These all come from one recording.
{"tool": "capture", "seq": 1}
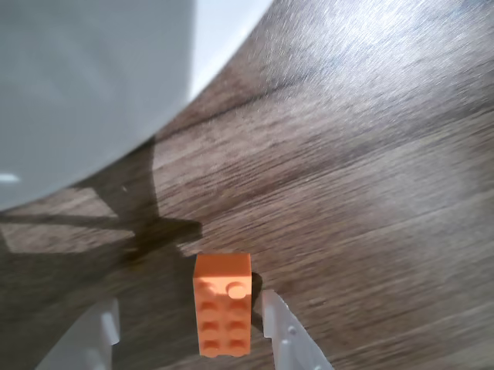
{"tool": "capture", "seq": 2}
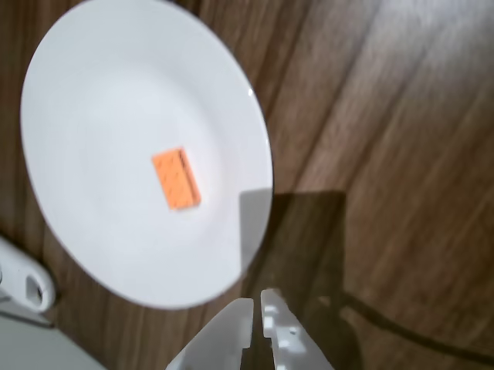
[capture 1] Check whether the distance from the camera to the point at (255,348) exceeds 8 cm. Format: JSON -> {"value": true}
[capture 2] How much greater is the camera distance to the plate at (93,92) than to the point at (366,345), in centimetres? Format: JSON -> {"value_cm": 3.2}
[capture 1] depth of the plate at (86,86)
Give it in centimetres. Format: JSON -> {"value_cm": 5.8}
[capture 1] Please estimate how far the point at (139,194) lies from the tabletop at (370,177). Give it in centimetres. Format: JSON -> {"value_cm": 7.4}
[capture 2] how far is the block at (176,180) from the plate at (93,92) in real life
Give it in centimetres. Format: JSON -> {"value_cm": 8.8}
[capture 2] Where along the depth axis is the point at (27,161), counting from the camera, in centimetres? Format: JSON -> {"value_cm": 20.8}
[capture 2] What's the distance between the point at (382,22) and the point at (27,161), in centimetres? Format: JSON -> {"value_cm": 24.3}
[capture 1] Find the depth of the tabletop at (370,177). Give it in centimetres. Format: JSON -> {"value_cm": 8.5}
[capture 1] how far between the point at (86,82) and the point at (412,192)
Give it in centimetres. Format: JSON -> {"value_cm": 9.7}
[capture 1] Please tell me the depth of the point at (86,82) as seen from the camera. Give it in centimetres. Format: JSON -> {"value_cm": 5.8}
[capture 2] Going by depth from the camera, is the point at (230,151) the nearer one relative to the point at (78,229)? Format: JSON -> {"value": true}
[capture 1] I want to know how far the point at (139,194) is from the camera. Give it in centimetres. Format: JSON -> {"value_cm": 8.7}
